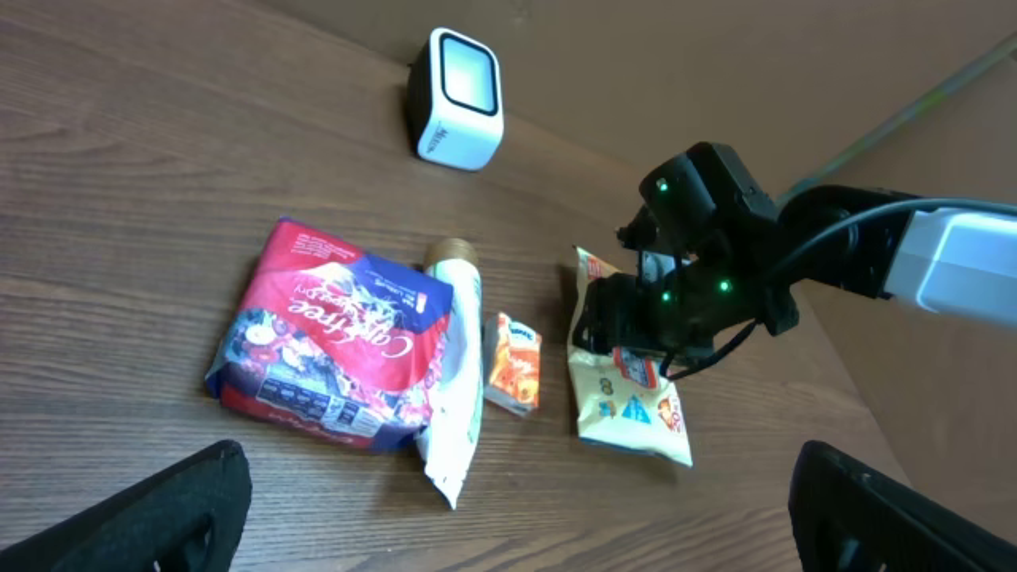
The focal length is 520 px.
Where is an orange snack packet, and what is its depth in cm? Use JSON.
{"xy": [510, 339], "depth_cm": 43.6}
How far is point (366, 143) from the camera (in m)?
0.509
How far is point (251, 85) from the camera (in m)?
0.462
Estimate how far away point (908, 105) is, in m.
0.854
